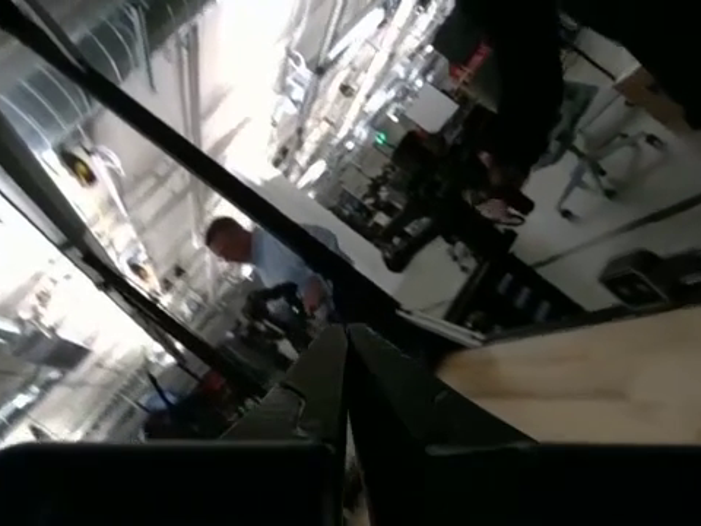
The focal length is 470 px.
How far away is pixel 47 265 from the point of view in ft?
12.21

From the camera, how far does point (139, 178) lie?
3967 mm

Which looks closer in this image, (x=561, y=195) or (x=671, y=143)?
(x=671, y=143)

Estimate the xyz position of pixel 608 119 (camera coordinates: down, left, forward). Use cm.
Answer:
(-105.9, -188.6, 363.5)

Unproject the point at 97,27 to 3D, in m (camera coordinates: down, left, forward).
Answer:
(-1.149, 1.235, 2.196)

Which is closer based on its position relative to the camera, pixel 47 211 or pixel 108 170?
pixel 47 211

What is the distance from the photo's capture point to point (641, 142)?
299.3 centimetres

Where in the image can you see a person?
(243,250)

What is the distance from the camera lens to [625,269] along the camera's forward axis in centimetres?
42.9

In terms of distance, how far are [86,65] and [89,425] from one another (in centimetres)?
468.2

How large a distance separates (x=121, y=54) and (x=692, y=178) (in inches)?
114.50

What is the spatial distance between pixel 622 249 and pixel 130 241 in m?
3.80

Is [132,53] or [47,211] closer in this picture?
[47,211]

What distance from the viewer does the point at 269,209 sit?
806mm

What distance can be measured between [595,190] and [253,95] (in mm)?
3245

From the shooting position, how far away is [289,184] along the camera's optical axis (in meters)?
4.93

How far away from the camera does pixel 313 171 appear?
493.9cm

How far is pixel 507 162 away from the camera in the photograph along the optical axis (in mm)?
767
